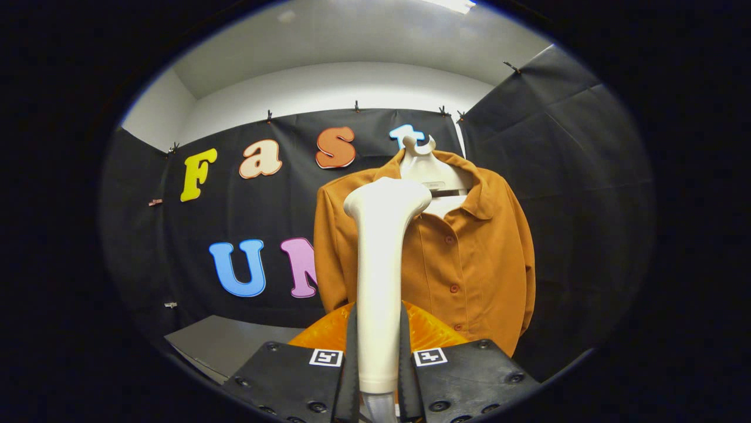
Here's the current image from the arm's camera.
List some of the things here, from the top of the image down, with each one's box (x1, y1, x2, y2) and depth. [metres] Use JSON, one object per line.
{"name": "blue letter", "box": [390, 124, 425, 149], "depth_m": 0.999}
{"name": "orange letter", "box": [316, 127, 356, 169], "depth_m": 0.899}
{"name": "white mannequin", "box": [400, 135, 473, 219], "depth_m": 0.359}
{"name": "orange letter", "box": [239, 139, 282, 179], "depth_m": 0.798}
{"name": "brown button-up shirt", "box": [313, 149, 535, 356], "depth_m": 0.312}
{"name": "pink letter", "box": [280, 238, 317, 298], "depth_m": 0.786}
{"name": "blue letter", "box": [209, 239, 265, 297], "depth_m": 0.674}

